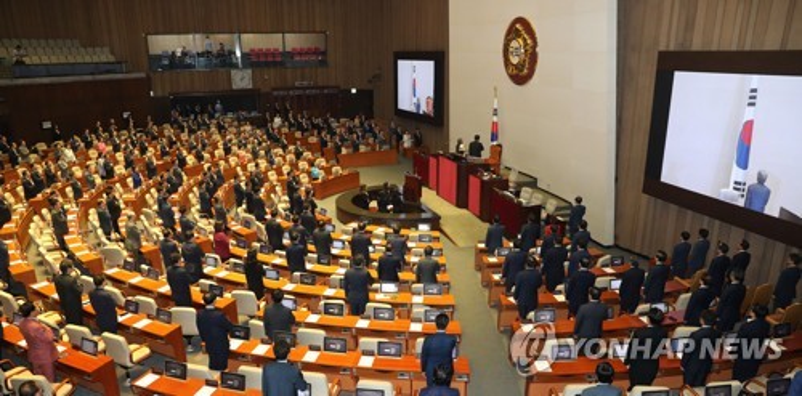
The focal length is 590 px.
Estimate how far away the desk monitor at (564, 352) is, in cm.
822.7
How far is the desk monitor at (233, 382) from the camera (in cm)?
736.3
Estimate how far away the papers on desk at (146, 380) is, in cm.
765.2
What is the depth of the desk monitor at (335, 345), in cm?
848.4
